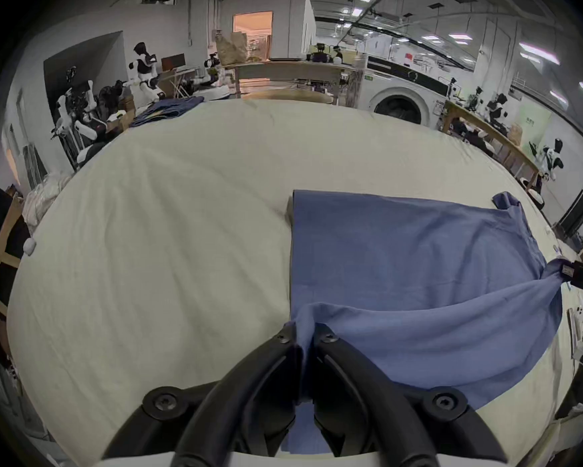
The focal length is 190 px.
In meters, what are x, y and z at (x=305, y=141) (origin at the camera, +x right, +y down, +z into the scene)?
(0.026, -0.191, 0.364)

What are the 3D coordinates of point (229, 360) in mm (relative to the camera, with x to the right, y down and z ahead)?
(-50, 99, 124)

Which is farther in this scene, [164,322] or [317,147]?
[317,147]

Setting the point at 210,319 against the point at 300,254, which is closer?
the point at 210,319

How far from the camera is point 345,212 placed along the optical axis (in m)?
0.212

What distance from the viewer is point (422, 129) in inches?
23.25

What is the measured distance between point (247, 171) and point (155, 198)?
149 millimetres

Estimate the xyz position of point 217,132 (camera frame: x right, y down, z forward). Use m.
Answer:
(-0.177, -0.238, 0.390)

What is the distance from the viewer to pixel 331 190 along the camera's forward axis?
10.24 inches

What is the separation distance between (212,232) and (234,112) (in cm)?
50.5

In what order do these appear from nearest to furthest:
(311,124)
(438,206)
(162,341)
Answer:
(162,341), (438,206), (311,124)

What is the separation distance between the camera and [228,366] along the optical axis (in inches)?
4.74

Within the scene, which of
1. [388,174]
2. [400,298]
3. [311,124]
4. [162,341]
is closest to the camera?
[162,341]

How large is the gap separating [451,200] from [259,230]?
35.1cm

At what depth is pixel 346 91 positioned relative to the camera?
3.513ft

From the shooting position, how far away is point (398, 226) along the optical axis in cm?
20.3

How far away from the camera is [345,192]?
0.852ft

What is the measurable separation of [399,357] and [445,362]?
0.058 meters

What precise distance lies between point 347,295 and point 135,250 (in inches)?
9.56

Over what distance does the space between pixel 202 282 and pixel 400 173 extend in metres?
0.363

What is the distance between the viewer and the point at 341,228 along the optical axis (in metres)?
0.201

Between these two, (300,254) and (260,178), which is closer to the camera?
(300,254)

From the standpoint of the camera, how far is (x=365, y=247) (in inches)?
7.40
